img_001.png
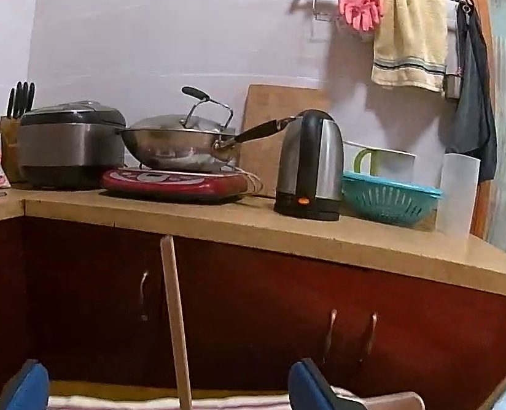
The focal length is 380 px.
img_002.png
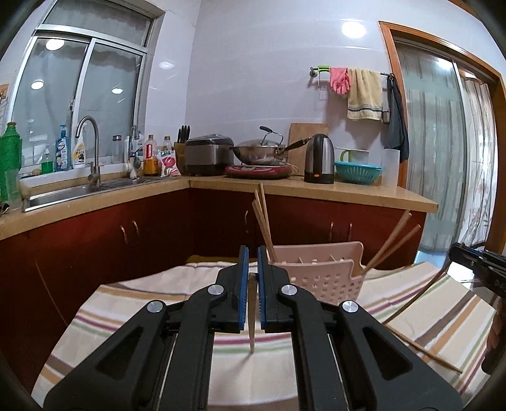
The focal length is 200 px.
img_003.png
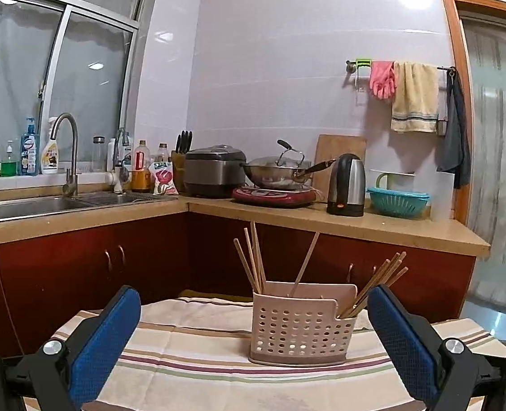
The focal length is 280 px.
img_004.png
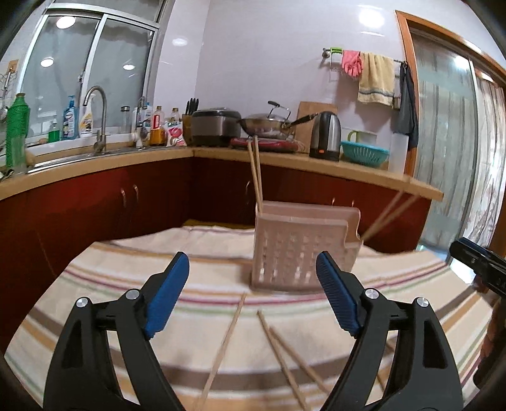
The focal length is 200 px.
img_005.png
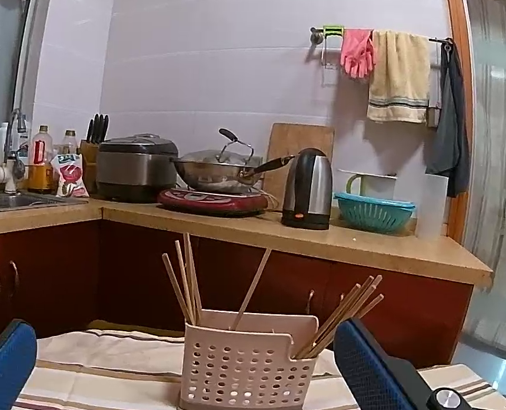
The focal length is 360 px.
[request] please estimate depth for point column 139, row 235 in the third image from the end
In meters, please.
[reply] 0.912 metres
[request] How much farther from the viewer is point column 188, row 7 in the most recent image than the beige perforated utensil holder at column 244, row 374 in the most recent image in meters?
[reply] 1.122 metres
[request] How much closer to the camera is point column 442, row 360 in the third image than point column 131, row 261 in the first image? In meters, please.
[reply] 0.634 metres
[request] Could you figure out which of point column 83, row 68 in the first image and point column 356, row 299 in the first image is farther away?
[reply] point column 83, row 68 in the first image
